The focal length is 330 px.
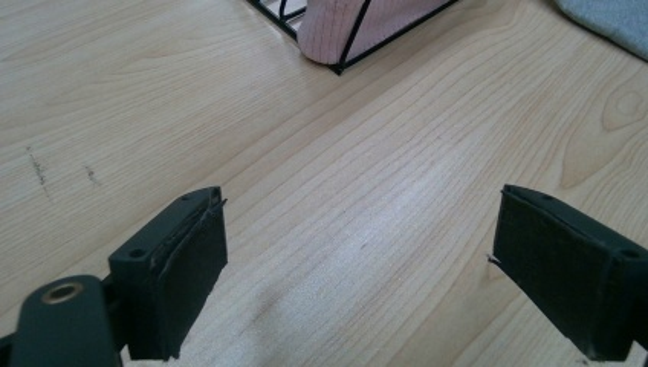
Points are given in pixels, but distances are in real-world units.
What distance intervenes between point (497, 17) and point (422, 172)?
0.15 metres

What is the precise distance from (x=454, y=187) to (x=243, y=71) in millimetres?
146

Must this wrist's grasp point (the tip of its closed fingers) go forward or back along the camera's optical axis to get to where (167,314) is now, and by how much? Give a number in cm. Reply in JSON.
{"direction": "back", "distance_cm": 4.6}

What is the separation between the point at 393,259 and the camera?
155 millimetres

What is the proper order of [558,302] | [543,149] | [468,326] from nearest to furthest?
[558,302], [468,326], [543,149]

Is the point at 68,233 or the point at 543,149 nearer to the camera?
the point at 68,233

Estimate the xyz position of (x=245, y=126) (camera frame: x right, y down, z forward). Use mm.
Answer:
(-46, -33, 191)

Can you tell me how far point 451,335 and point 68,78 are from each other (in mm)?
259

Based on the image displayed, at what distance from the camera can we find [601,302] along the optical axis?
0.212 feet

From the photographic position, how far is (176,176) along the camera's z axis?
0.17 m

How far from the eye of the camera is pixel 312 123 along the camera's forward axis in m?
0.19

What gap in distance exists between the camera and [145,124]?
0.622ft

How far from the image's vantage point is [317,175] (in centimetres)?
17.6

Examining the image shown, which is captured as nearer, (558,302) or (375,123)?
(558,302)

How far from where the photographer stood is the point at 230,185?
172 mm

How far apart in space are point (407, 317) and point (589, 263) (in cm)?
8.8

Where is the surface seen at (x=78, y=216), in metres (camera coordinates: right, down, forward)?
(-0.121, 0.016, 0.161)

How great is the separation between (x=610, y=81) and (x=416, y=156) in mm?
149

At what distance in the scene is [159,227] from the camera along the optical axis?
0.243ft

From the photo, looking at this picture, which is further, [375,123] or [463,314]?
[375,123]

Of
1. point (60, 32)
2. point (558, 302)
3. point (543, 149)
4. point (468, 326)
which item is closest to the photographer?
point (558, 302)

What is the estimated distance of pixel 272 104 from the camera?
199 millimetres

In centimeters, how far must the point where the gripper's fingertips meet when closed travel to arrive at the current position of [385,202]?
6.0

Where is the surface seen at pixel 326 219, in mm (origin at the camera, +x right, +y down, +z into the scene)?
(1, 18, 164)

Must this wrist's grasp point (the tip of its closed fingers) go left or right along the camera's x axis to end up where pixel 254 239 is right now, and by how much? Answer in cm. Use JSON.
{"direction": "left", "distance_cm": 4.3}

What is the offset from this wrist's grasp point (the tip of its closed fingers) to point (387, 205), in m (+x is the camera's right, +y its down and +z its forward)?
(0.022, 0.004, 0.055)

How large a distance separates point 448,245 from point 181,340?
0.12 meters
